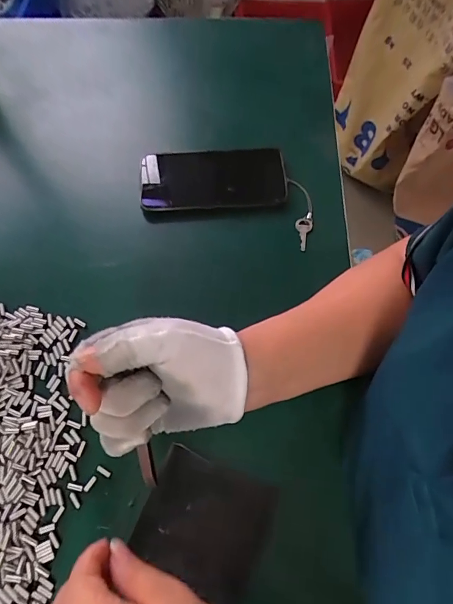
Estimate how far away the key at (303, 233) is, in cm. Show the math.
Edge pixels: (311, 219), (301, 251)
Real size: about 3.6 cm
Size in the image = sqrt((311 - 301)^2 + (251 - 219)^2) = 34 px
Focal length: about 410 px
Distance from the camera = focal length * real size / size in the image = 410 * 3.6 / 34 = 43.4 cm
